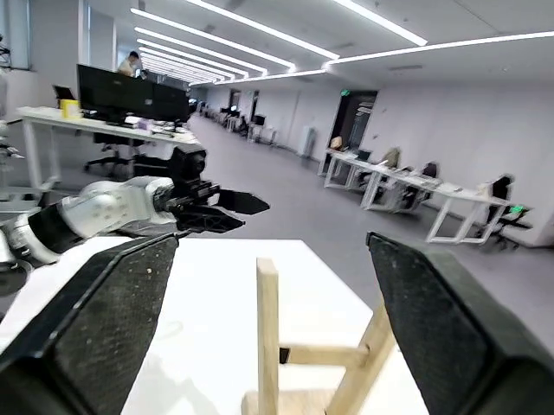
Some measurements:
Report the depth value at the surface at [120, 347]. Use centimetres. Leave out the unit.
6.6
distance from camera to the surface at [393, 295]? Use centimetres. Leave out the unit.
8.2
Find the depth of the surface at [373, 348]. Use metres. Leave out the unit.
0.251
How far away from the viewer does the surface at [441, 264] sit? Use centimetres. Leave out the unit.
6.4
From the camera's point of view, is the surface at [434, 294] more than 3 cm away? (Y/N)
Y
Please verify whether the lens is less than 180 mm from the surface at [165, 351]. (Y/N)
N
